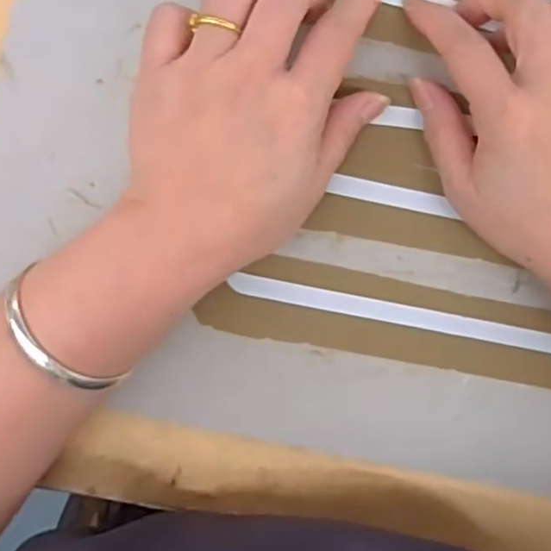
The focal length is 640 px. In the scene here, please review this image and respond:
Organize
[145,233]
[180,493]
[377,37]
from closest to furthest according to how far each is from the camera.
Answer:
[145,233] → [377,37] → [180,493]

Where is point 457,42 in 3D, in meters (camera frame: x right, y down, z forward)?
(0.079, -0.102, 0.261)

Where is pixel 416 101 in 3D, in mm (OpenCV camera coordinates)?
(68, -84, 291)

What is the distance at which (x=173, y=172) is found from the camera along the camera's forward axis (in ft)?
0.808

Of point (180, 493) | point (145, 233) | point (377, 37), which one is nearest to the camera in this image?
point (145, 233)

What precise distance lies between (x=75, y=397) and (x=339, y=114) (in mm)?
157

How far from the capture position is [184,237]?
0.806ft

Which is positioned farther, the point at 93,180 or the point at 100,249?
the point at 93,180

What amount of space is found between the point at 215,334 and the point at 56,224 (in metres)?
0.088

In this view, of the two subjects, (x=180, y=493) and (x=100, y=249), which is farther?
(x=180, y=493)

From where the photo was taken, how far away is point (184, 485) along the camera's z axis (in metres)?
0.322

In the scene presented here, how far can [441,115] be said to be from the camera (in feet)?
0.927

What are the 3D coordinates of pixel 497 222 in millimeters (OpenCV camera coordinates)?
(97, -24, 268)

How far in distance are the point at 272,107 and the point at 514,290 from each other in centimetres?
15.9

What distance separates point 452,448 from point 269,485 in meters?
0.092

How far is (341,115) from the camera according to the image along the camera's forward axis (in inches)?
10.82

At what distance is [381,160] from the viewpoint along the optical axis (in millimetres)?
301

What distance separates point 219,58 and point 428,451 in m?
0.215

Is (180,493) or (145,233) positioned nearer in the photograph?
(145,233)

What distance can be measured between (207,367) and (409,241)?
114 mm

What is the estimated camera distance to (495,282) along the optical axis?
1.029 ft

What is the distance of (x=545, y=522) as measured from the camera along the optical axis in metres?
0.333

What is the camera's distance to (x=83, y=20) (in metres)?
0.284
